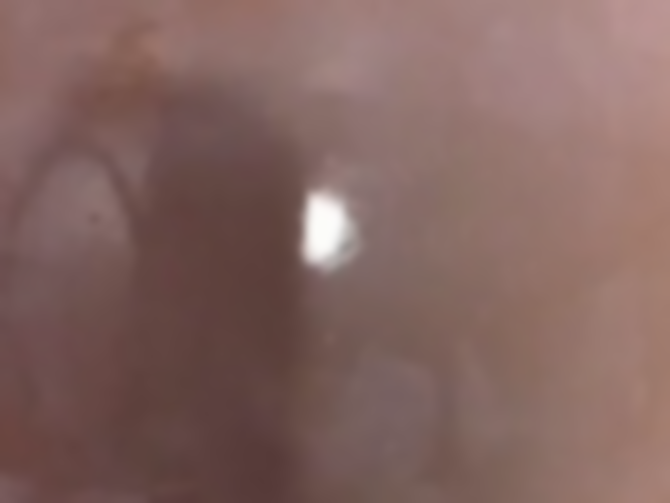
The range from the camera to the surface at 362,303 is 10.3 cm.
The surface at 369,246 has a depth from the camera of 10.3 cm.
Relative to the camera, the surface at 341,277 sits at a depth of 10.3 cm.
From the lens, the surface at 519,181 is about 10.5 cm away.
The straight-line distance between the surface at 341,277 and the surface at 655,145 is 4.8 cm.
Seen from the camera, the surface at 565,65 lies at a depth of 10.6 cm.
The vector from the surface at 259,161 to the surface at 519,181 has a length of 3.4 cm.
